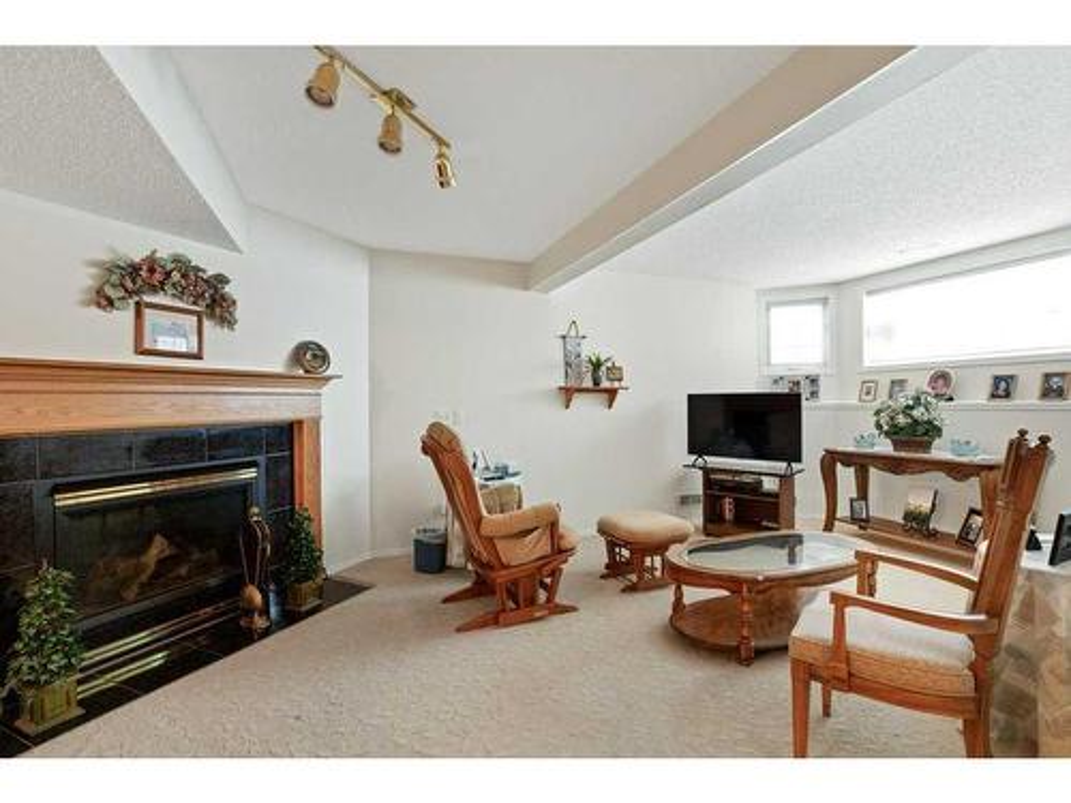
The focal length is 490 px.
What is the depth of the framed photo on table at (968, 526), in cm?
364.1
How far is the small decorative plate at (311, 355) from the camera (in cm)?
325.0
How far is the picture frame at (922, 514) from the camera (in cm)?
398.4
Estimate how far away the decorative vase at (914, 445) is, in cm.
382.8
